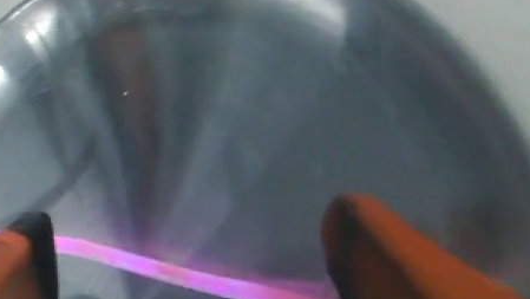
end effector aim correction toward the plate at (x=287, y=46): right by 28 mm, up by 25 mm
end effector aim correction toward the stick at (x=204, y=278): right by 3 mm, down by 36 mm
viewer distance to the plate at (x=287, y=46): 175 mm
fingertip approach distance the stick at (x=204, y=278): 38 mm
